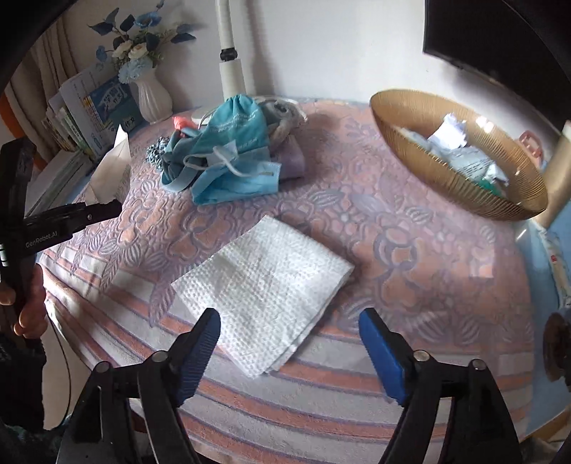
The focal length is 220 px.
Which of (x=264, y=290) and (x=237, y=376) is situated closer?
(x=237, y=376)

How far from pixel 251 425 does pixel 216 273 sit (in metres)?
0.124

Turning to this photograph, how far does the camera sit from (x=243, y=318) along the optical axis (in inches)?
6.19

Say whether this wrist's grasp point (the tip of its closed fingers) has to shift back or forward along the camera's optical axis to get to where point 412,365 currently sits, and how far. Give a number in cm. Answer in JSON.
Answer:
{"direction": "back", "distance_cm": 6.8}

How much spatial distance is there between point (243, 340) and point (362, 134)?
31.5 centimetres

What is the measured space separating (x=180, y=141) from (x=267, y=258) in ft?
0.677

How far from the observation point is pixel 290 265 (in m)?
0.175

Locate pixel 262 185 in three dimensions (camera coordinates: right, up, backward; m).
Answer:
(-0.025, 0.066, -0.211)

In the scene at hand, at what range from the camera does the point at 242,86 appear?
36.7 cm

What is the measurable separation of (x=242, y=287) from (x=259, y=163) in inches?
4.65

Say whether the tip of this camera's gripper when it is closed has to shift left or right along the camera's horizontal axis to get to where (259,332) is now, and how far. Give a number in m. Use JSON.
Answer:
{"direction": "left", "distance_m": 0.021}

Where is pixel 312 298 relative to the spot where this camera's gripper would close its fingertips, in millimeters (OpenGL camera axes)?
(17, 2, -32)

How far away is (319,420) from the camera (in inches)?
4.49

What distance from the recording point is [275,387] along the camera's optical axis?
0.131 meters

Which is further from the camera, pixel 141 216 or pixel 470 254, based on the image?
pixel 141 216

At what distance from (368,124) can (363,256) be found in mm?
258

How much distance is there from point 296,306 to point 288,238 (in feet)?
0.195

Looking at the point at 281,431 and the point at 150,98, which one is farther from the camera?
the point at 150,98

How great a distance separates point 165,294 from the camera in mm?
177

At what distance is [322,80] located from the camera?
0.374m

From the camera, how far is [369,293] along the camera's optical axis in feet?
0.527

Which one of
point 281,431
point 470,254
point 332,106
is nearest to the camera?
point 281,431

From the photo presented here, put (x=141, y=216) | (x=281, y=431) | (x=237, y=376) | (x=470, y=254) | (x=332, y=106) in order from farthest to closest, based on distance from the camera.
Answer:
(x=332, y=106), (x=141, y=216), (x=470, y=254), (x=237, y=376), (x=281, y=431)

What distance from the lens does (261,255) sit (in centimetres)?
18.3

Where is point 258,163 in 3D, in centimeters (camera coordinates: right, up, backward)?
(-2.8, 8.5, -19.9)

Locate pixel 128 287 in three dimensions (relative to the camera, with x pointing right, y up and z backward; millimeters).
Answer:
(-166, -37, -183)

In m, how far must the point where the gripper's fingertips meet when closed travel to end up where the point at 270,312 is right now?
0.034
